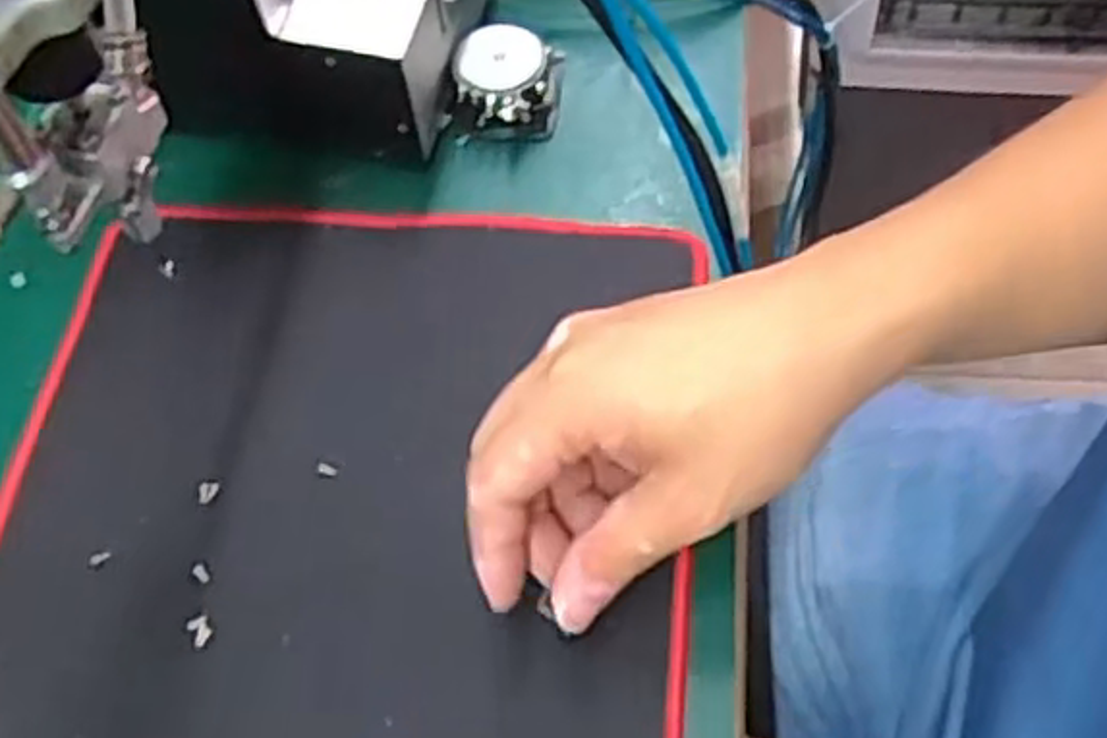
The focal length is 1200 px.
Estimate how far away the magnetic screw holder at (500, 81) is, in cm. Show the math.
Endpoints: (506, 23), (506, 139)
Actual size ≈ 5.4 cm
Apparent size = 139 - 23 = 116 px
Depth = focal length × actual size / apparent size = 1200 × 5.4 / 116 = 55.9 cm
